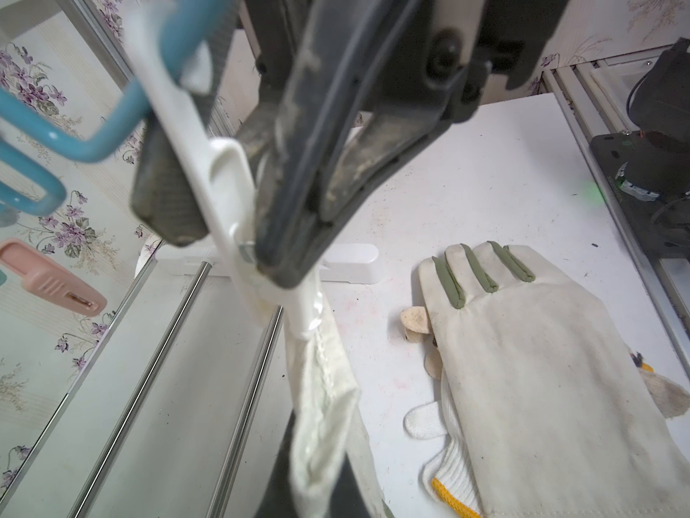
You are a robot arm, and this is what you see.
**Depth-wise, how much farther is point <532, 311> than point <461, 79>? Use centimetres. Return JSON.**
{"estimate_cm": 21.0}

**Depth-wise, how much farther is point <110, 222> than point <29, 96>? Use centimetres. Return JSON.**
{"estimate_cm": 11.7}

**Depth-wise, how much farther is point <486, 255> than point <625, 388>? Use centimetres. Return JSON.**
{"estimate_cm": 12.6}

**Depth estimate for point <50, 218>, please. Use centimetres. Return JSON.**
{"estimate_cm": 41.6}

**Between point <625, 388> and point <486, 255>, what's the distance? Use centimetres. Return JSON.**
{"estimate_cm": 16.2}

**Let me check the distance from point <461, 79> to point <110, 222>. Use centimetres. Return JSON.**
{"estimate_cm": 63.9}

